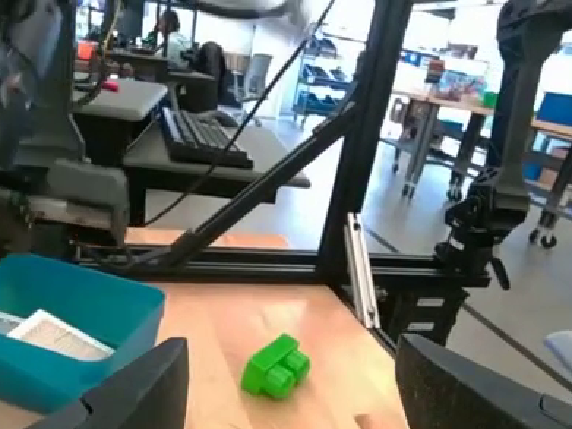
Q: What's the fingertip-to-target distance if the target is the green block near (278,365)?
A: 0.319 m
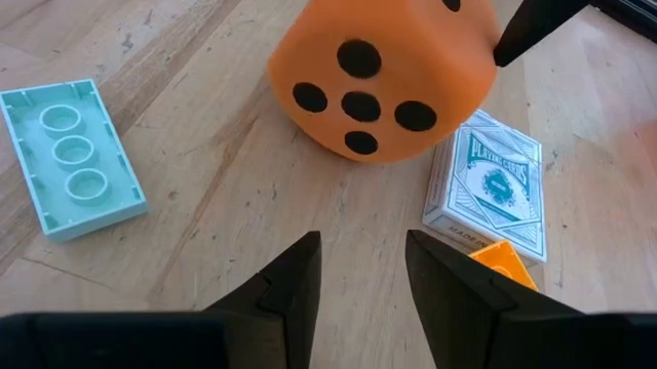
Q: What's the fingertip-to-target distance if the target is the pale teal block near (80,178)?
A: 0.106 m
